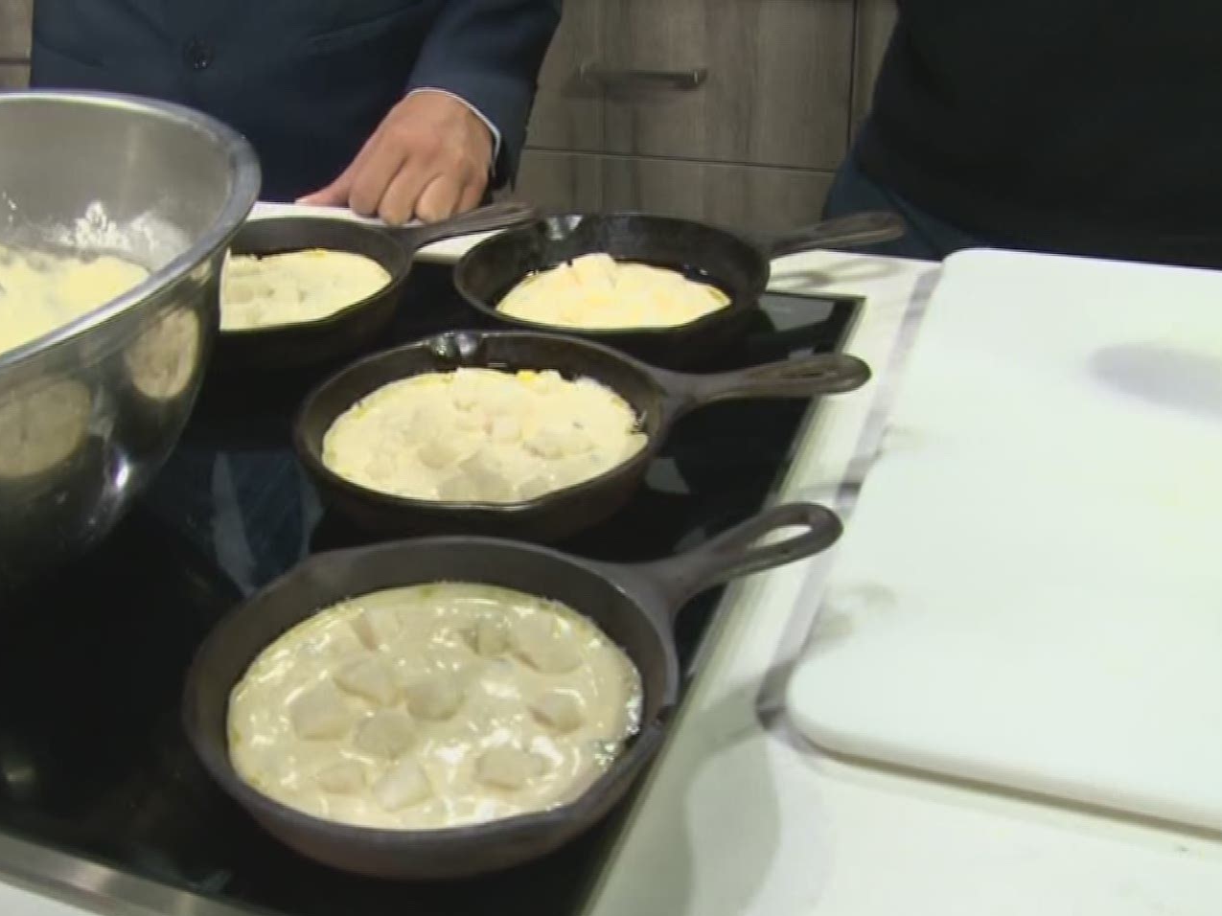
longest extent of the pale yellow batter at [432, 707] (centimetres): 14.0
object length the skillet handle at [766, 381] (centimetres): 8.7
